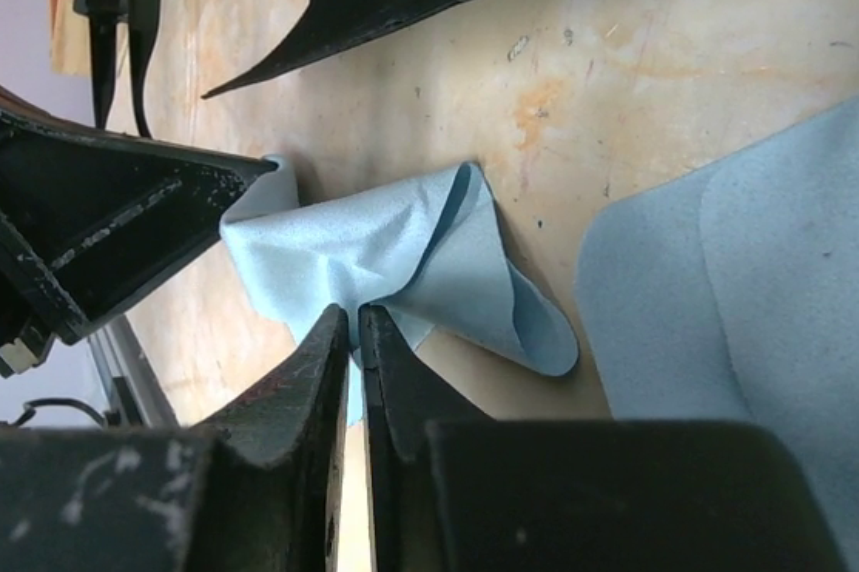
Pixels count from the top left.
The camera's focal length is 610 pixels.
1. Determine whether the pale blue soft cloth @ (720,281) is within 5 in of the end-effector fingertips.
Yes
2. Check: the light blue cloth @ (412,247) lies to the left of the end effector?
No
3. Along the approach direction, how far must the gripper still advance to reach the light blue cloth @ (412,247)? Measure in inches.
0.2
